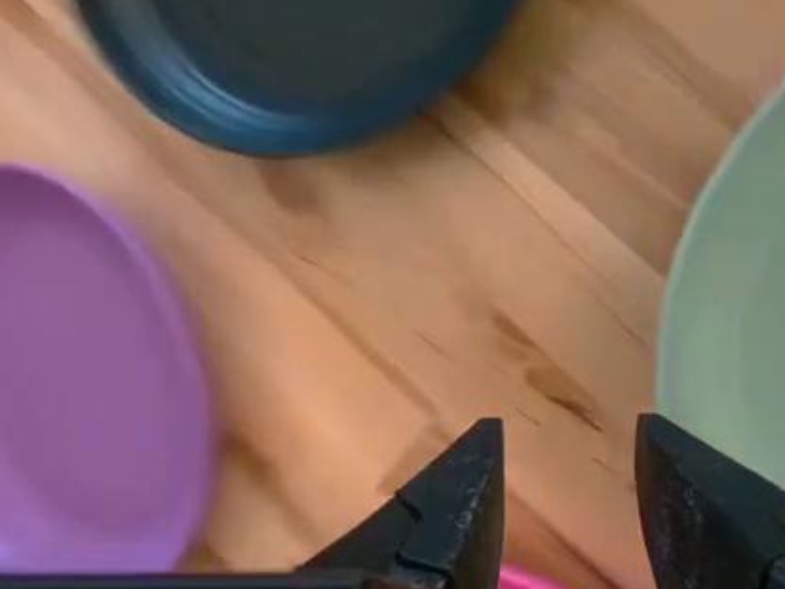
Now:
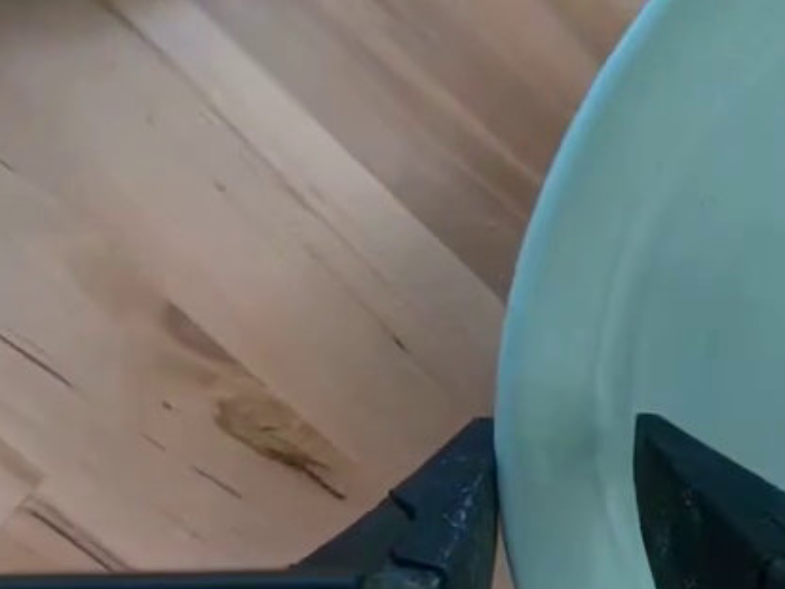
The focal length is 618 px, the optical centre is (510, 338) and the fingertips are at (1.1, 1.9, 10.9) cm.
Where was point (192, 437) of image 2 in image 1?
[514, 390]
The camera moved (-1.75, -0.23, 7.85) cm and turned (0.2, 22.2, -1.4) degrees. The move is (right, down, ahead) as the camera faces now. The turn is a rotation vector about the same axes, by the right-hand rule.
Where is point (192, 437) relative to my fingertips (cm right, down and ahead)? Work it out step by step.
Same point in image 1: (514, 390)
Lens distortion: small
Corrected for the turn = (514, 390) rotated by (-0.2, -22.2, 1.4) degrees = (261, 393)
Disparity in x = 261 - 192 = 69 px
Pixels from centre = 261 - 510 = -249 px
Depth = (focal length · move right - pixels from centre · move ahead) / disparity = (618 · (-1.75) - (-249) · 7.85) / 69 = (-1081.5 - (-1954.65)) / 69 = 873.15 / 69 = 12.7 cm
Right of the camera = (x - centre x) · depth / focal length = (192 - 510) · 12.7 / 618 = -6.5 cm
Down from the camera = (y - centre y) · depth / focal length = (437 - 338) · 12.7 / 618 = 2.0 cm
From the fingertips = (right, down, depth) - fingertips = (-6.5, 2.0, 12.7) - (1.1, 1.9, 10.9) = (-7.6, 0.1, 1.8) cm
Between the fingers? no
